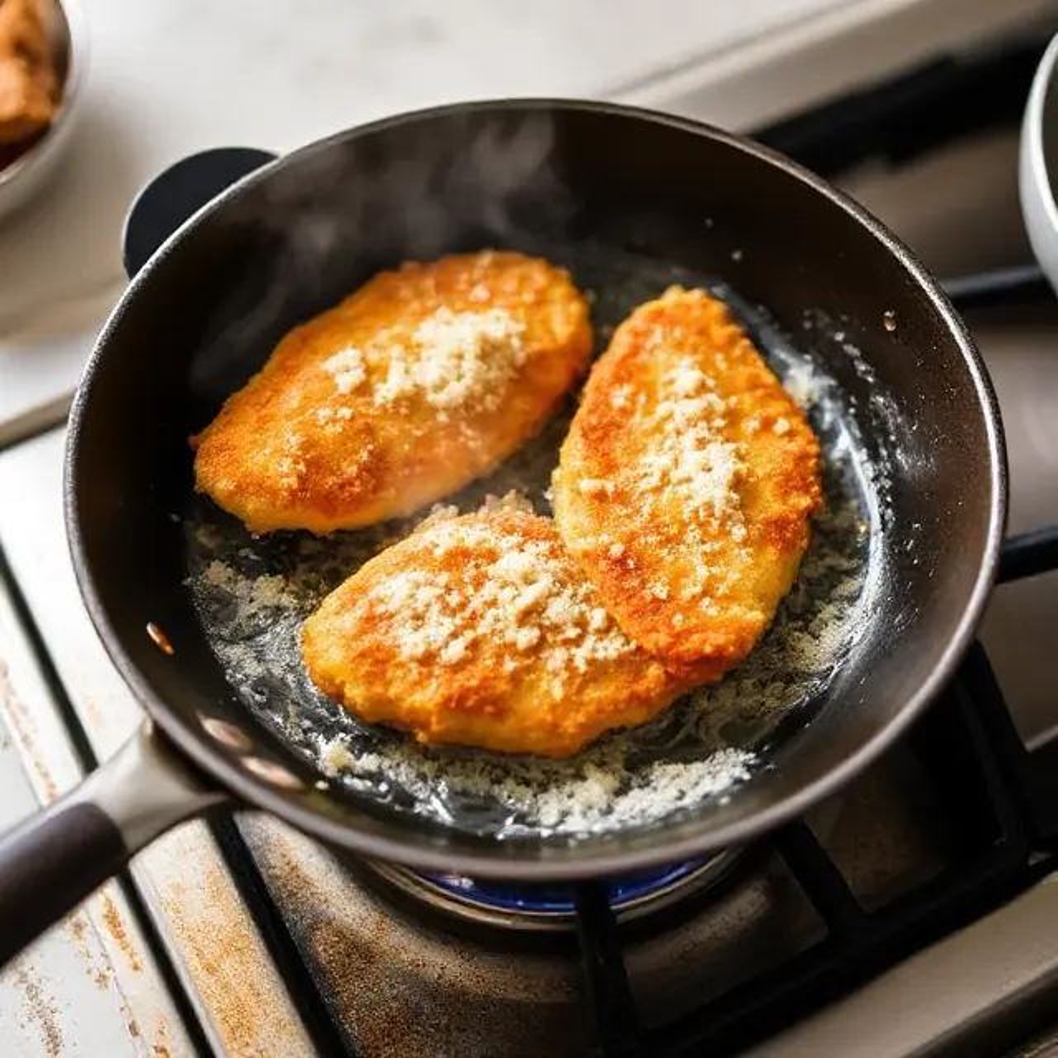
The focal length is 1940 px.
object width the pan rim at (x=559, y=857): 242 millimetres.
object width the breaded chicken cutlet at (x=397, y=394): 70 millimetres.
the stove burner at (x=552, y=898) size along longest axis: 101 millimetres.
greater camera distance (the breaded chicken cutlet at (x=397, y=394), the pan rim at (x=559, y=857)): The breaded chicken cutlet.
